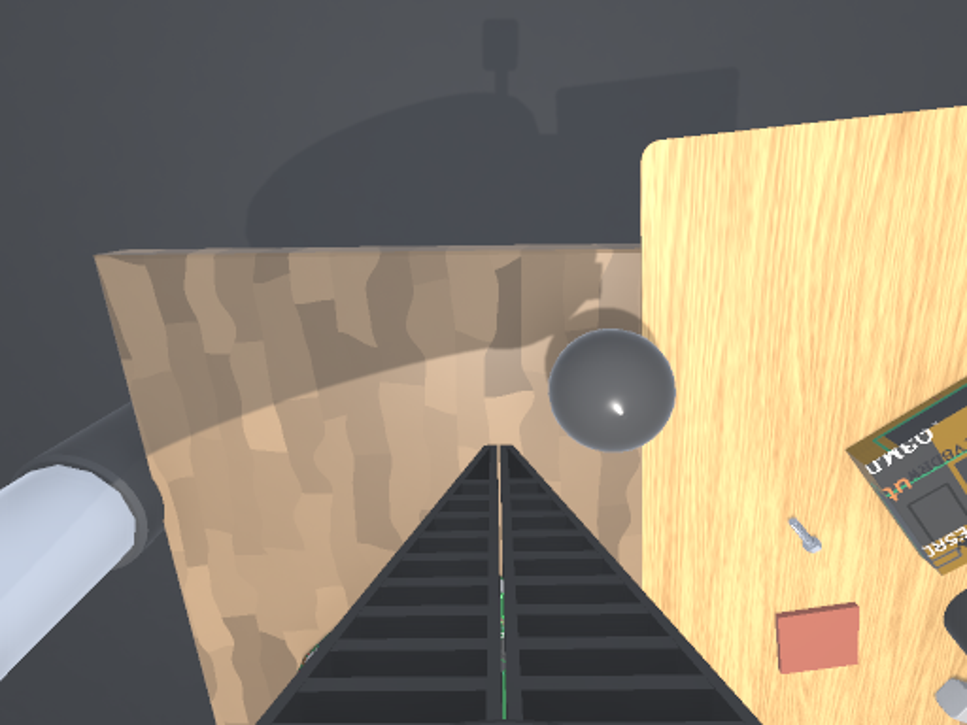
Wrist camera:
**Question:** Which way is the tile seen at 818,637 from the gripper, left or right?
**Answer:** Right

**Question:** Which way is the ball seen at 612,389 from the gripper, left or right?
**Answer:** Right

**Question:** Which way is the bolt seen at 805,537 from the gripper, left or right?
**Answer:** Right

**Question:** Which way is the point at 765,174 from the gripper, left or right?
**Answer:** Right

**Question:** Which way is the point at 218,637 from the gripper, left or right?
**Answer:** Left

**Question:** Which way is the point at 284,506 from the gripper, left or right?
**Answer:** Left

